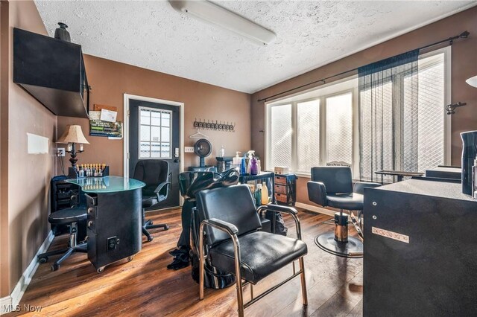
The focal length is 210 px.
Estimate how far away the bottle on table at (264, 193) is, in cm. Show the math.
Opposite edges: (264, 182), (264, 205)
Physical size ≈ 23.8 cm
Size in pixels = 205 − 182 = 23 px
Distance from the camera = focal length × physical size ÷ size in pixels = 210 × 23.8 ÷ 23 = 217.3 cm
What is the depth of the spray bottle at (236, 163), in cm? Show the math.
Opposite edges: (241, 151), (239, 173)
Physical size ≈ 24.8 cm
Size in pixels = √((241 − 239)² + (173 − 151)²) = 22 px
Distance from the camera = focal length × physical size ÷ size in pixels = 210 × 24.8 ÷ 22 = 236.7 cm
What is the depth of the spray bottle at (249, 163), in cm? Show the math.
Opposite edges: (250, 149), (249, 174)
Physical size ≈ 26.3 cm
Size in pixels = √((250 − 249)² + (174 − 149)²) = 25 px
Distance from the camera = focal length × physical size ÷ size in pixels = 210 × 26.3 ÷ 25 = 220.9 cm
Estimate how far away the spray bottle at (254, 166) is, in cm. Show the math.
Opposite edges: (254, 156), (254, 175)
Physical size ≈ 19.9 cm
Size in pixels = 175 − 156 = 19 px
Distance from the camera = focal length × physical size ÷ size in pixels = 210 × 19.9 ÷ 19 = 219.9 cm
